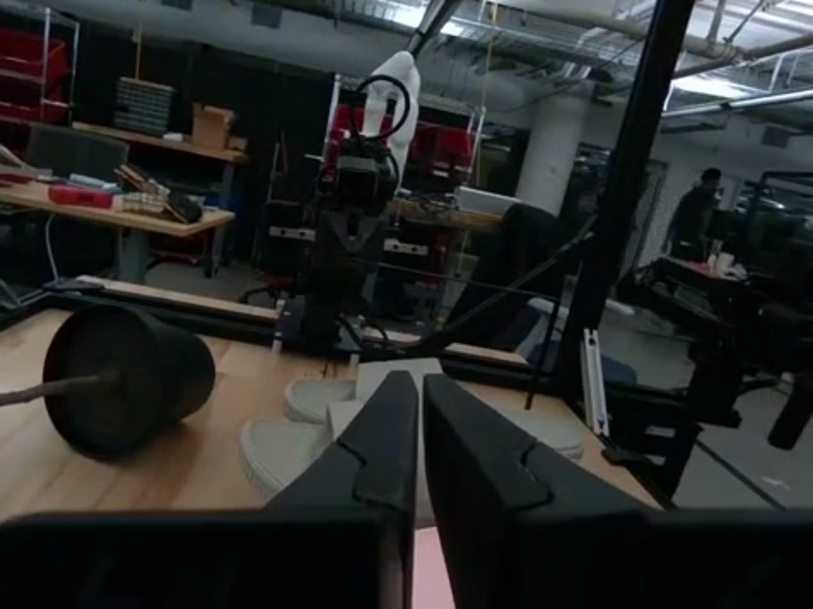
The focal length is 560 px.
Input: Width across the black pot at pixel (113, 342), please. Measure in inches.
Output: ~4.9 in.
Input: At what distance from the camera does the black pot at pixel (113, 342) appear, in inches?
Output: ~17.7 in.
